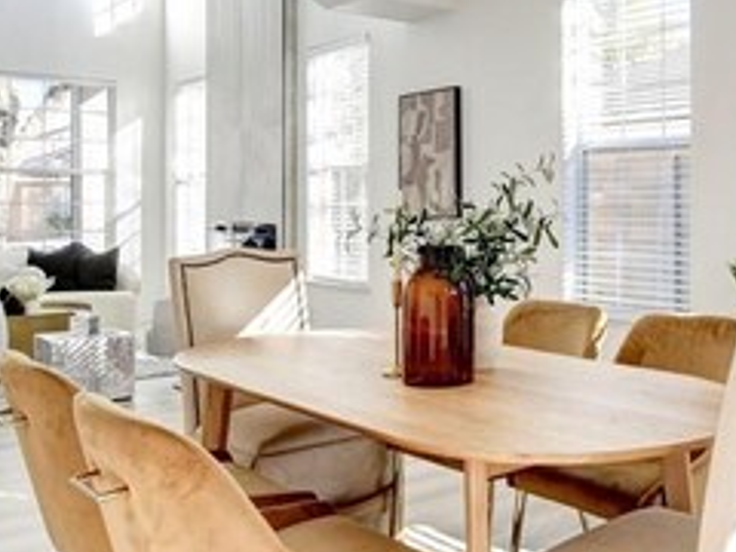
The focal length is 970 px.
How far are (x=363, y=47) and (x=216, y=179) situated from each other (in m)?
2.43

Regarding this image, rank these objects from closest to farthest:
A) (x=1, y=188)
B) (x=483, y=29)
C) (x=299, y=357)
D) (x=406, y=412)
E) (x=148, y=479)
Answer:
(x=148, y=479) < (x=406, y=412) < (x=299, y=357) < (x=483, y=29) < (x=1, y=188)

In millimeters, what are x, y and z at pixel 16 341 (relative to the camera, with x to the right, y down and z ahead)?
(-2241, 397, 7194)

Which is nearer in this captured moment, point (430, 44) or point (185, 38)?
point (430, 44)

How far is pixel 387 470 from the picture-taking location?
10.6 ft

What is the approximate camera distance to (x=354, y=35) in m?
6.46

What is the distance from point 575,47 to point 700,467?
281 centimetres

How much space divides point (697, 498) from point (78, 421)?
59.6 inches

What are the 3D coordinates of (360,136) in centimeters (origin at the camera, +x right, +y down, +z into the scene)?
(-2, -93, 648)

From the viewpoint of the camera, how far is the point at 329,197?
687 cm

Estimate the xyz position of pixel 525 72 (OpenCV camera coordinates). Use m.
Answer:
(0.84, -1.08, 4.99)

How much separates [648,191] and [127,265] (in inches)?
245

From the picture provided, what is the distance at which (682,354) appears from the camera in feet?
9.17

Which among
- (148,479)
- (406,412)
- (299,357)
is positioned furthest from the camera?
(299,357)

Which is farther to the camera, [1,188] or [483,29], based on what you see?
[1,188]

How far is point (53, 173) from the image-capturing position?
930cm

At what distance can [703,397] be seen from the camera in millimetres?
2167

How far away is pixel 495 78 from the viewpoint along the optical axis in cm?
519

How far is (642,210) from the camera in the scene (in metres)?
4.44

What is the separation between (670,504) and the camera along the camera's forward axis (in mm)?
2465

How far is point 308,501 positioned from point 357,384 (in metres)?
0.28

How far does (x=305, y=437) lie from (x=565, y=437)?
1.41 meters

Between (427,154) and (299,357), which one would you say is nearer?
(299,357)
